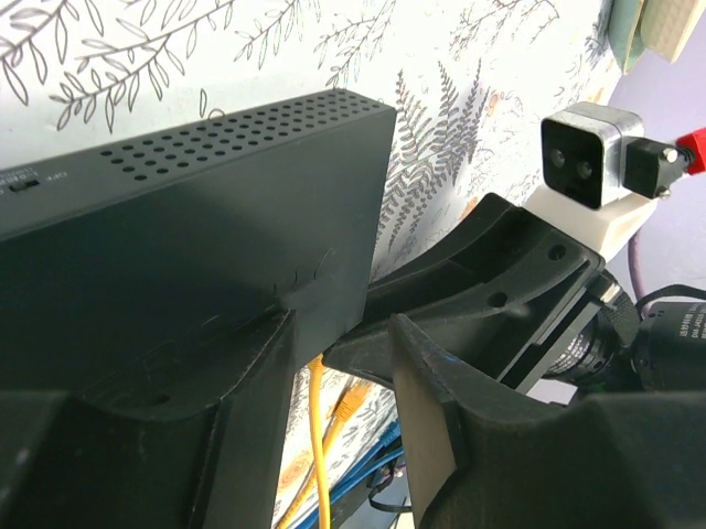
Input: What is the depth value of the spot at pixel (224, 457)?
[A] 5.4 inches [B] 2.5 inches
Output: B
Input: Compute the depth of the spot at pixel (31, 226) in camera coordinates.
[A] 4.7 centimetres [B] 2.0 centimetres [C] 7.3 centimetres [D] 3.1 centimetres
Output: C
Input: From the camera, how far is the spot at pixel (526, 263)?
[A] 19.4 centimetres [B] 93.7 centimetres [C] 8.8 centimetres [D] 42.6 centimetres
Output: A
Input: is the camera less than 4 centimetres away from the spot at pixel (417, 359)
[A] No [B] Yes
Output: A
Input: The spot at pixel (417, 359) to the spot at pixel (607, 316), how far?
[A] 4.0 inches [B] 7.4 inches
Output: B
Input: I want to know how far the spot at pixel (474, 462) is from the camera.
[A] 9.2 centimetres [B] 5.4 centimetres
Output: B
